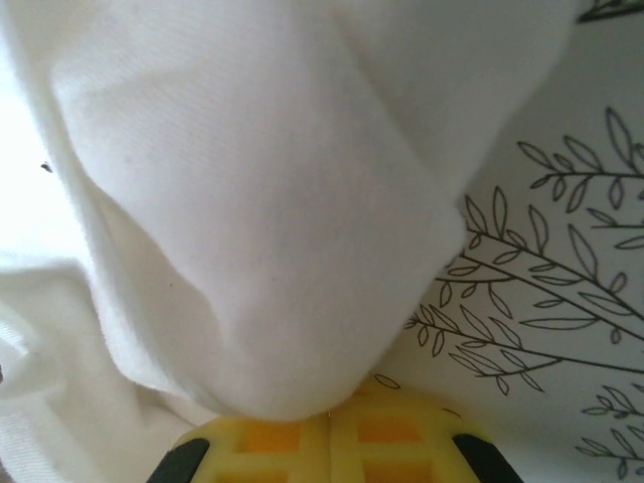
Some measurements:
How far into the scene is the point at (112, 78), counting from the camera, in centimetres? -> 7 centimetres
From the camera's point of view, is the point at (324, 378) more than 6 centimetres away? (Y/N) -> Y
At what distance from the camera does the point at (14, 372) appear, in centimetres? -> 12 centimetres
